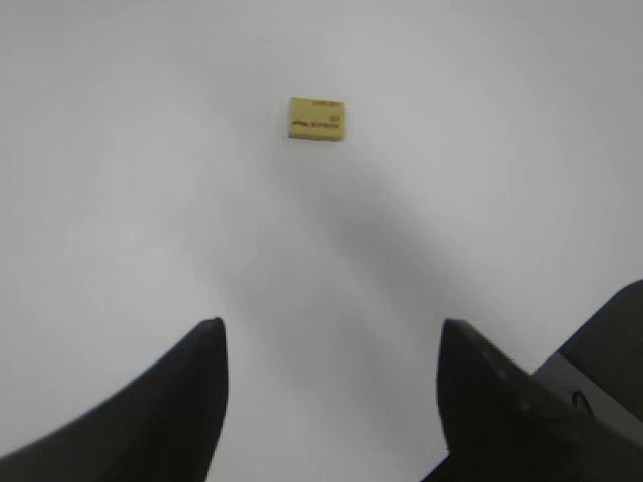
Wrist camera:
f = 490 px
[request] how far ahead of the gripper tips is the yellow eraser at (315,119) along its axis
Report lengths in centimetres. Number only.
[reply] 19.2
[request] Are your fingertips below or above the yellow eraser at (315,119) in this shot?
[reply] below
